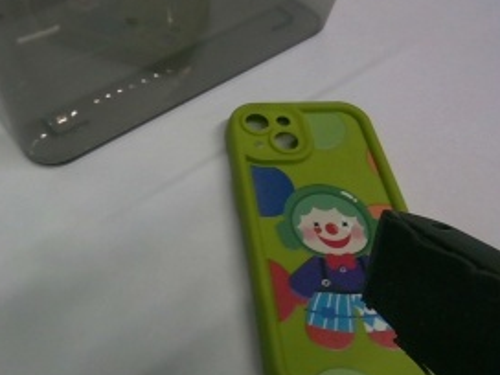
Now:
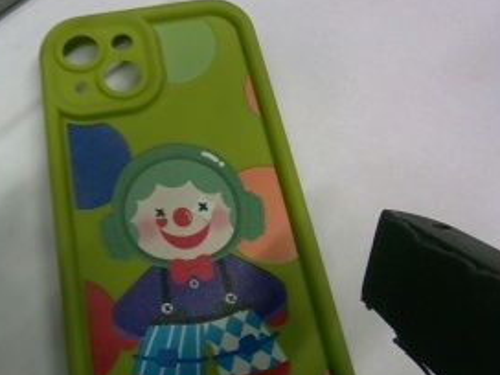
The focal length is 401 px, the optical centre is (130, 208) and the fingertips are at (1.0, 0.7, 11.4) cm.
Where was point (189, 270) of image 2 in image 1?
[338, 261]
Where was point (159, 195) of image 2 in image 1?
[314, 214]
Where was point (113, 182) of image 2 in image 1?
[283, 202]
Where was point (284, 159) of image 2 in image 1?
[398, 202]
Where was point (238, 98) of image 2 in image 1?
[362, 162]
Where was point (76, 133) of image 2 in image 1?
[257, 171]
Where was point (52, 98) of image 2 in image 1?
[240, 148]
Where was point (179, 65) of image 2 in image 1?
[321, 138]
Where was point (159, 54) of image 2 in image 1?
[308, 130]
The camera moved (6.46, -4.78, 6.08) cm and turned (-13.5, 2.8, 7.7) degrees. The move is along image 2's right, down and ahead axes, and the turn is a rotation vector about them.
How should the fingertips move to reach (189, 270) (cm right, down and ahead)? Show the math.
In image 1: (338, 261)
Lens distortion: small
Without the rotation = (338, 261) rotated by (13.5, -2.8, -7.7) degrees = (313, 140)
Parallax in y = 140 − 270 = -130 px
Pixels from centre = 140 − 208 = -68 px
Depth = (focal length × move down − pixels from centre × move ahead) / parallax = (401 × (-4.78) − (-68) × 6.08) / (-130) = (-1916.78 − (-413.44)) / (-130) = -1503.34 / (-130) = 11.6 cm
Right of the camera = (x − centre x) × depth / focal length = (189 − 130) × 11.6 / 401 = 1.7 cm
Down from the camera = (y − centre y) × depth / focal length = (270 − 208) × 11.6 / 401 = 1.8 cm
From the fingertips = (right, down, depth) − fingertips = (1.7, 1.8, 11.6) − (1.0, 0.7, 11.4) = (0.7, 1.1, 0.2) cm
Between the fingers? maybe
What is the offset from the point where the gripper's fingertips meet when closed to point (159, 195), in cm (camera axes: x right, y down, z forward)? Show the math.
In image 1: (314, 214)
Lens distortion: small
Without the rotation = (314, 214) rotated by (13.5, -2.8, -7.7) degrees = (289, 95)
Parallax in x = 289 − 159 = 130 px
Pixels from centre = 289 − 130 = 159 px
Depth = (focal length × move right − pixels from centre × move ahead) / parallax = (401 × 6.46 − 159 × 6.08) / 130 = (2590.46 − 966.72) / 130 = 1623.74 / 130 = 12.5 cm
Right of the camera = (x − centre x) × depth / focal length = (159 − 130) × 12.5 / 401 = 0.9 cm
Down from the camera = (y − centre y) × depth / focal length = (195 − 208) × 12.5 / 401 = -0.4 cm
From the fingertips = (right, down, depth) − fingertips = (0.9, -0.4, 12.5) − (1.0, 0.7, 11.4) = (-0.1, -1.1, 1.1) cm
Between the fingers? maybe
